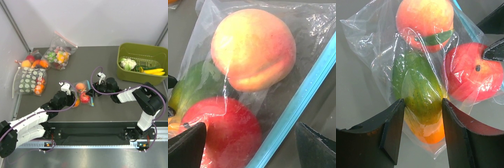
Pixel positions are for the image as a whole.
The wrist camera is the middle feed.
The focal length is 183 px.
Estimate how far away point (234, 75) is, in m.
0.16
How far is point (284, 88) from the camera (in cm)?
18.8
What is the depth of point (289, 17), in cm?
20.2
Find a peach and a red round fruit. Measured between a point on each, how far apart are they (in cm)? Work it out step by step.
Peach: pixel (253, 49), depth ≈ 15.0 cm
Red round fruit: pixel (230, 142), depth ≈ 15.4 cm
Gap in the image plane ≈ 8.0 cm
Depth gap = 15.4 - 15.0 = 0.4 cm
Straight-line distance = √(gap in the image plane² + depth gap²) = √(8.0² + 0.4²) = 8.0 cm
